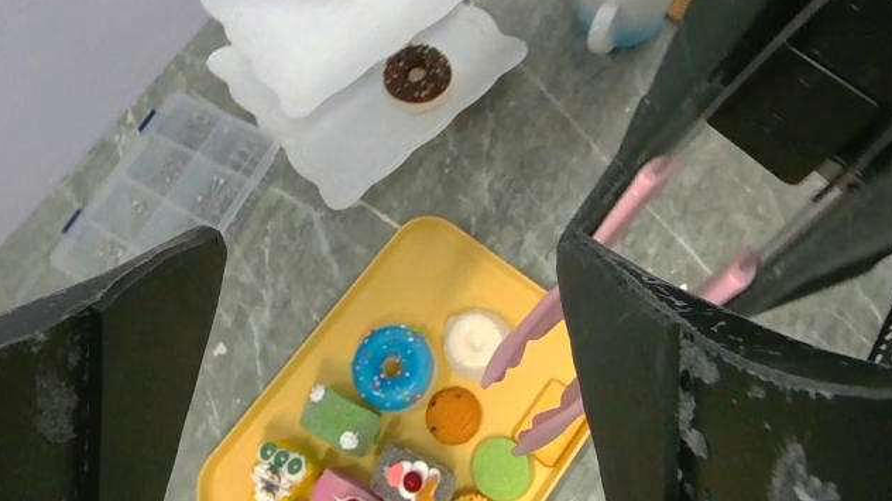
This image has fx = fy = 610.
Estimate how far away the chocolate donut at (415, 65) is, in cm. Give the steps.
Actual span: about 6.1 cm
Edges: (403, 101), (430, 47)
Span in pixels = sqrt((430 - 403)^2 + (101 - 47)^2) = 60 px
Distance = focal length * actual span / span in pixels = 610 * 6.1 / 60 = 62.0 cm
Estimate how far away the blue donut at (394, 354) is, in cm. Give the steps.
Actual span: about 6.3 cm
Edges: (389, 326), (397, 409)
Span in pixels = sqrt((397 - 389)^2 + (409 - 326)^2) = 83 px
Distance = focal length * actual span / span in pixels = 610 * 6.3 / 83 = 46.3 cm
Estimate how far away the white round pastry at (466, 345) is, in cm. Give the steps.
Actual span: about 5.3 cm
Edges: (452, 368), (488, 311)
Span in pixels = sqrt((488 - 452)^2 + (368 - 311)^2) = 67 px
Distance = focal length * actual span / span in pixels = 610 * 5.3 / 67 = 48.3 cm
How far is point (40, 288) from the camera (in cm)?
59.3
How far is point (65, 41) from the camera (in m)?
0.579
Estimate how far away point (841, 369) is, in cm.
6.8
